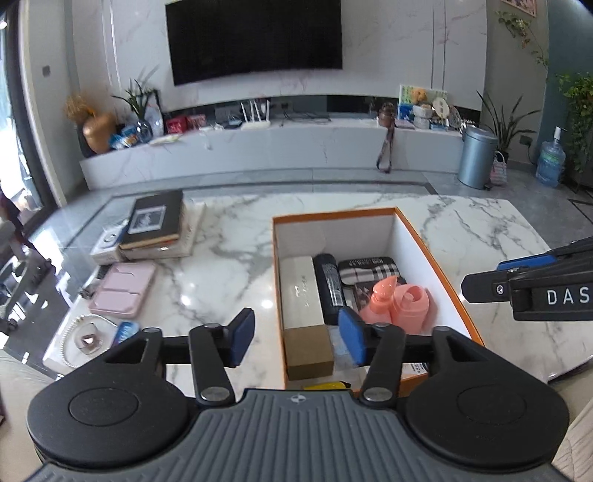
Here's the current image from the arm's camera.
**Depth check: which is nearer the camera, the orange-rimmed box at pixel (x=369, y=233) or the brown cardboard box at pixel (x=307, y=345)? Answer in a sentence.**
Of the orange-rimmed box at pixel (x=369, y=233) and the brown cardboard box at pixel (x=307, y=345), nearest the camera position is the brown cardboard box.

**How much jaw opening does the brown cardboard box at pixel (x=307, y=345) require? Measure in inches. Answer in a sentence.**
A grasp on the brown cardboard box at pixel (x=307, y=345) requires a jaw opening of about 2.3 in.

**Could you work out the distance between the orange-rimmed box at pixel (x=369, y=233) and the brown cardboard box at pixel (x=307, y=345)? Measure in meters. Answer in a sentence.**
The estimated distance from the brown cardboard box at pixel (x=307, y=345) to the orange-rimmed box at pixel (x=369, y=233) is 0.237 m.

